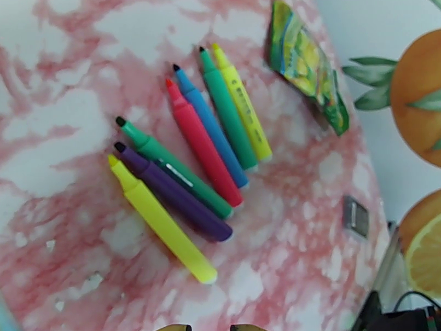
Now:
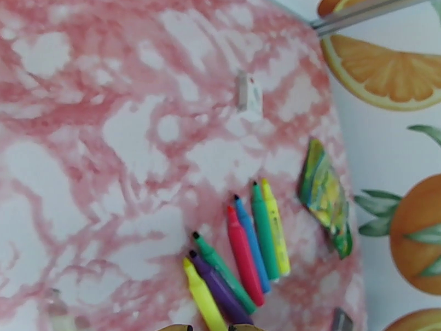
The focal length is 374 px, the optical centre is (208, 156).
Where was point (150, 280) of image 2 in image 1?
[63, 193]
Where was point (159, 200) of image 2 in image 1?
[61, 85]
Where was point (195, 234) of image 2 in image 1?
[120, 120]
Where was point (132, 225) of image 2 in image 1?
[24, 124]
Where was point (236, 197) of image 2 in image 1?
[176, 67]
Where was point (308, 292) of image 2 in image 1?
[305, 181]
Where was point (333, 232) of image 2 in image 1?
[321, 102]
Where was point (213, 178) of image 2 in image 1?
[139, 49]
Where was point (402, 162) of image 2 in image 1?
[389, 21]
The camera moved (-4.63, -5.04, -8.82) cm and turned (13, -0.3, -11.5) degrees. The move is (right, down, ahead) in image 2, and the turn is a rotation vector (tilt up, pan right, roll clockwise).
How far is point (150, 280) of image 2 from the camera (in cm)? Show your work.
Match in image 1: (63, 193)
Lens distortion: too large to triangulate
Depth ≈ 29.3 cm
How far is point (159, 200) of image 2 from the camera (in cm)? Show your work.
Match in image 1: (61, 85)
Lens distortion: too large to triangulate
Depth ≈ 31.9 cm
